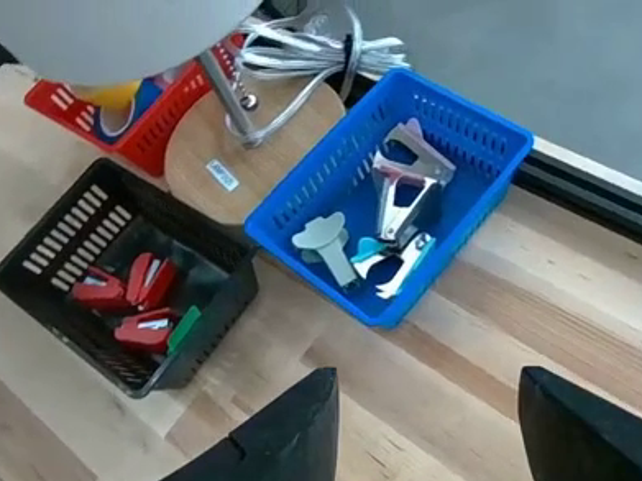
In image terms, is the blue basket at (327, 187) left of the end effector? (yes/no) Yes.
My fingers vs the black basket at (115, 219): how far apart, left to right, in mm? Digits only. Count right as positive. -213
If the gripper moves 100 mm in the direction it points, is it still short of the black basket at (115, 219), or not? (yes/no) Yes.
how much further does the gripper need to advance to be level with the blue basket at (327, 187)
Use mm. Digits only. 270
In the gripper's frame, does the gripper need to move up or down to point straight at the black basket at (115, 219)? down
